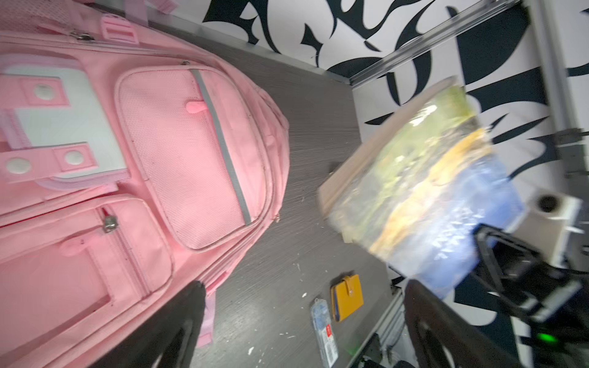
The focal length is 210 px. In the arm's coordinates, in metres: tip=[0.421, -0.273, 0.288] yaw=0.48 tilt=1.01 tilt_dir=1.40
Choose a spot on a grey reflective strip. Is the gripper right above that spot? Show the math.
Grey reflective strip: pixel (195, 72)
Spot straight below the gripper: (175, 261)
Error right in the image ≈ -0.015 m, after correcting for the viewing angle (in raw pixels, the point is right of the landing spot)
Error up in the image ≈ 0.218 m
Image right, in the arm's axes = (cos(yaw), sin(yaw)) = (cos(0.48), sin(0.48)) = (0.887, 0.462)
Image up, in the arm's axes = (-sin(yaw), cos(yaw)) = (-0.462, 0.887)
Move = error right × image right + error up × image up = -0.015 × (0.887, 0.462) + 0.218 × (-0.462, 0.887) = (-0.114, 0.186) m
Target = tip + move = (0.421, -0.273) + (-0.114, 0.186) = (0.307, -0.087) m
Length of the move = √((-0.114)² + 0.186²) = 0.218 m
Lined up (within 0.02 m)? 0.218 ≥ 0.02, so no
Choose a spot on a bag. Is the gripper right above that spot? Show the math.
Bag: pixel (144, 138)
Spot straight below the gripper: (175, 261)
Error right in the image ≈ -0.051 m
Error up in the image ≈ 0.126 m
Image right, in the arm's axes = (cos(yaw), sin(yaw)) = (cos(0.48), sin(0.48)) = (0.887, 0.462)
Image up, in the arm's axes = (-sin(yaw), cos(yaw)) = (-0.462, 0.887)
Move = error right × image right + error up × image up = -0.051 × (0.887, 0.462) + 0.126 × (-0.462, 0.887) = (-0.103, 0.088) m
Target = tip + move = (0.421, -0.273) + (-0.103, 0.088) = (0.318, -0.185) m
Length of the move = √((-0.103)² + 0.088²) = 0.135 m
Lined up (within 0.02 m)? 0.135 ≥ 0.02, so no
